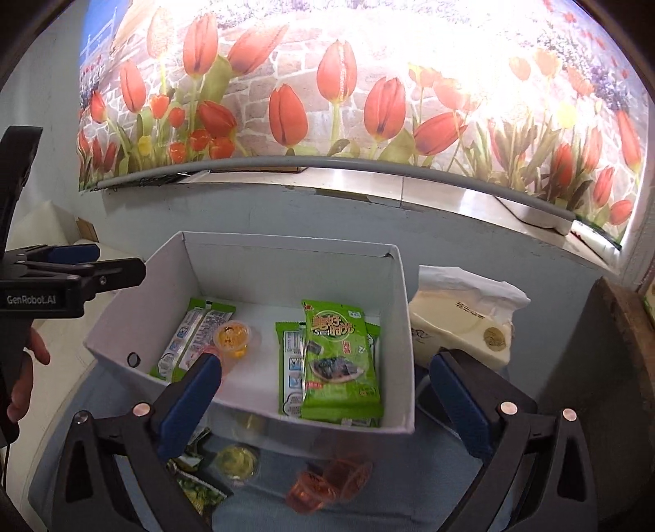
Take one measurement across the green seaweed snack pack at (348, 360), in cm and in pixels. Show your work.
Physical span ≈ 7.0 cm
Opposite edges: (304, 360), (373, 361)
Span in pixels = √((373 - 304)² + (361 - 360)²) = 69 px
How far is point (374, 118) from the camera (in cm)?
29.5
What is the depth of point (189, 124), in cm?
34.1
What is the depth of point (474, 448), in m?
0.06
